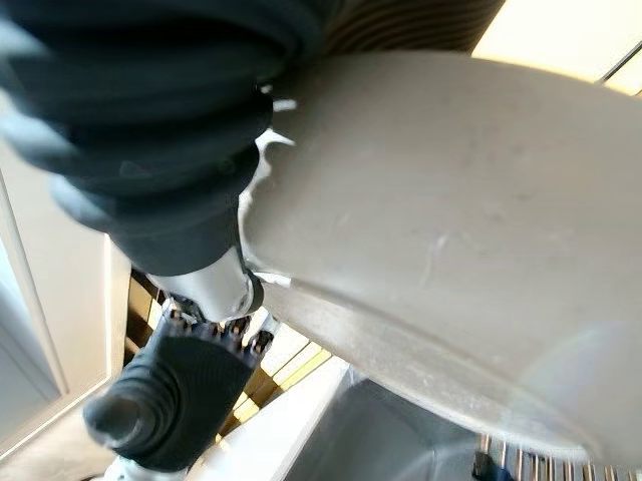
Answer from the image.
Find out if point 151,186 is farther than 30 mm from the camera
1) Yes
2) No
1
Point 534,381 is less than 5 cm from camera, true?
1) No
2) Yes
1
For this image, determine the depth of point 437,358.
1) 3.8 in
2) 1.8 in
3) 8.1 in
1
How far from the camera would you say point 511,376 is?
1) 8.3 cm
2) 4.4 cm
1
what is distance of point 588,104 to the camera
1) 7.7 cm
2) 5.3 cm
2
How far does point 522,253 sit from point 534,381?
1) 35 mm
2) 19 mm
1
